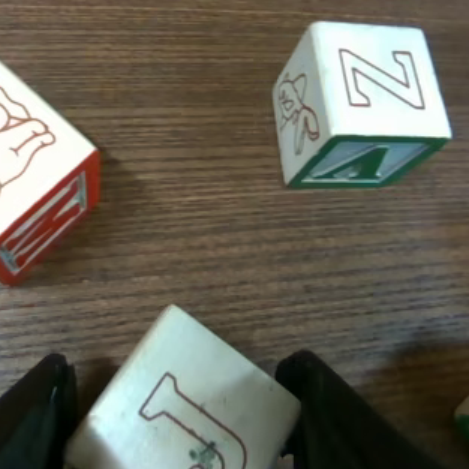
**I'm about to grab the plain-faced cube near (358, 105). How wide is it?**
Roughly 4 centimeters

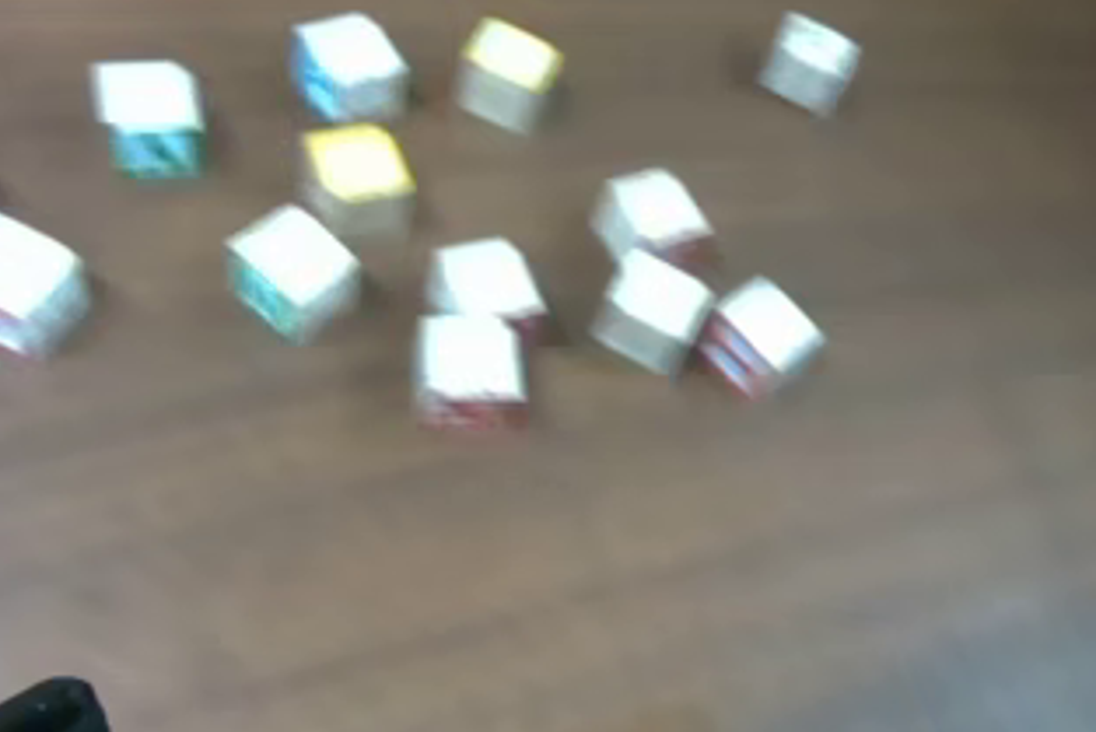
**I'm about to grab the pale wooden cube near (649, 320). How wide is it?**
Roughly 4 centimeters

